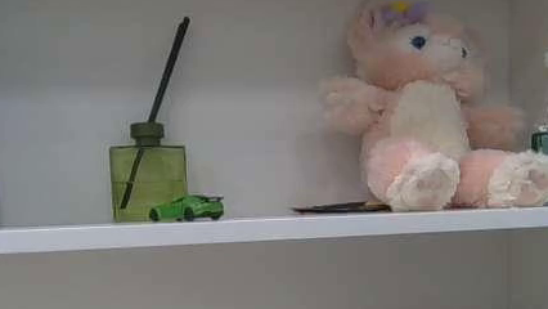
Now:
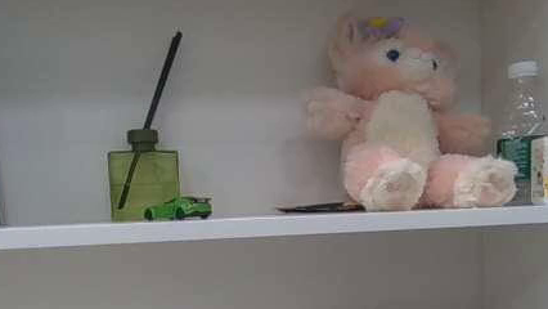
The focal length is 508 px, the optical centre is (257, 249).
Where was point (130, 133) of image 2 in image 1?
[133, 126]
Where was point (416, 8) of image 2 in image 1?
out of view
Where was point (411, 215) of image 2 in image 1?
[441, 216]
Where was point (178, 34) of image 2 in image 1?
[185, 20]
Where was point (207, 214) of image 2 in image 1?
[219, 214]
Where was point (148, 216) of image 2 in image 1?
[154, 217]
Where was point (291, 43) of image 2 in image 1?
[307, 30]
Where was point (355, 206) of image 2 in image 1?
[379, 206]
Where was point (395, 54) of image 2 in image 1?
[421, 41]
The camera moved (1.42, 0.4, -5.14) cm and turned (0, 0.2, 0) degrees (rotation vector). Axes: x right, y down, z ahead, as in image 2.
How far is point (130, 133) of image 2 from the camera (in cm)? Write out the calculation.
Match in image 1: (133, 126)
Lens distortion: small
Corrected for the turn = (133, 126) rotated by (0, -0.2, 0) degrees = (131, 126)
Disparity in y = 126 - 133 = -7 px, too small to triangulate
Depth by eye: about 65.3 cm
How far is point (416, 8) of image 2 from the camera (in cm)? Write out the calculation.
Match in image 1: out of view, so can't triangulate
Depth by eye: about 74.5 cm
